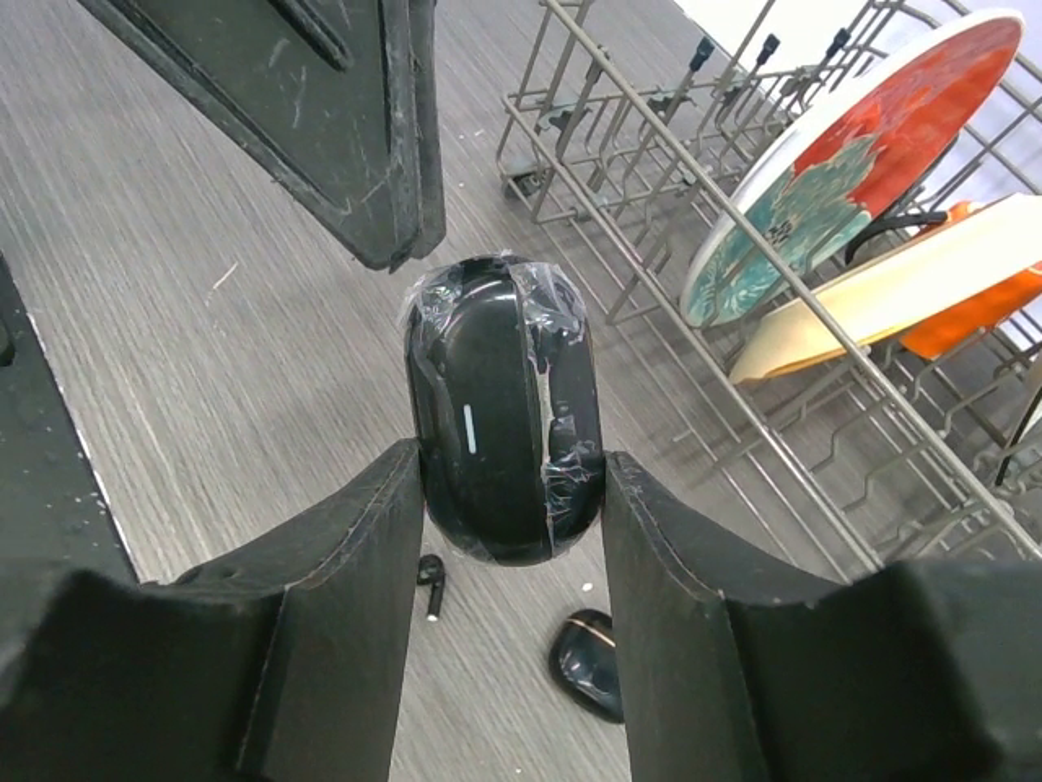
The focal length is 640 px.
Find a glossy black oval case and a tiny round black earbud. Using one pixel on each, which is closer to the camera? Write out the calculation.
Glossy black oval case: at (497, 338), depth ≈ 12.0 cm
Tiny round black earbud: at (432, 569), depth ≈ 32.2 cm
Depths: 12.0 < 32.2
Closer to the camera: glossy black oval case
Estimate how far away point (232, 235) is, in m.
0.396
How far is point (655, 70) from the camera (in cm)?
65.3
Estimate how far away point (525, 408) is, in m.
0.122
